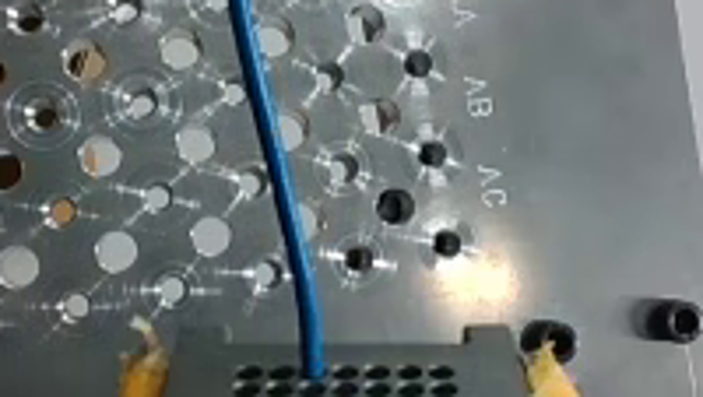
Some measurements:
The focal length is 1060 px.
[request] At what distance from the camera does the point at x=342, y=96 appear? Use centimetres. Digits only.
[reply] 23
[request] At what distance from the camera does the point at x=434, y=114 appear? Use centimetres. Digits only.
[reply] 23
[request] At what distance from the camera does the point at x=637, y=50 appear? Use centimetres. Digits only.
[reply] 24
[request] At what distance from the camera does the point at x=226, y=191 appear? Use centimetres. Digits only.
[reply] 22
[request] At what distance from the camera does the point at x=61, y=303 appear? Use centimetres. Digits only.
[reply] 22
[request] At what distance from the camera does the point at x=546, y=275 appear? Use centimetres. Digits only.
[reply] 24
